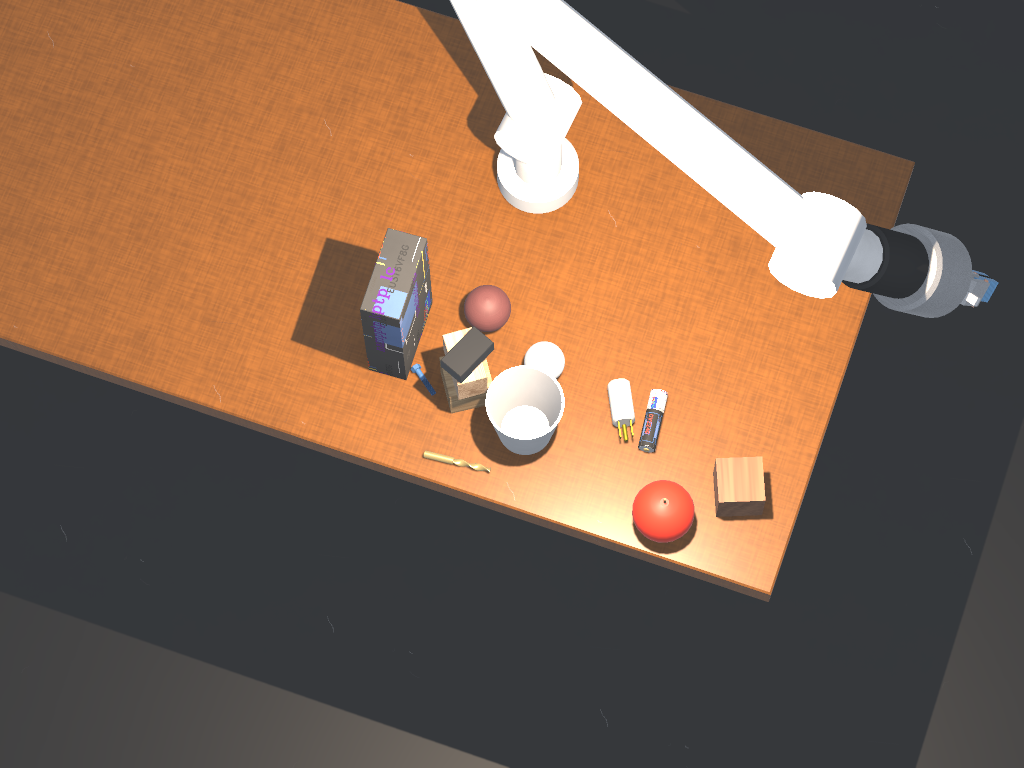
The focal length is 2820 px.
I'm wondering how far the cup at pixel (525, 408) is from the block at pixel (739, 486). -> 0.8 feet.
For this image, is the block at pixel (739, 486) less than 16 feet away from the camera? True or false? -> True.
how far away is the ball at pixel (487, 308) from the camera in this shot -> 9.7 feet.
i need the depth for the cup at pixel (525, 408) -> 9.7 feet.
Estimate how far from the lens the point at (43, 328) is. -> 9.8 feet.
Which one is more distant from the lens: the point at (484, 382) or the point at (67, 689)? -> The point at (67, 689).
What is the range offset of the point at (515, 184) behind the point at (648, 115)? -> 1.4 feet.
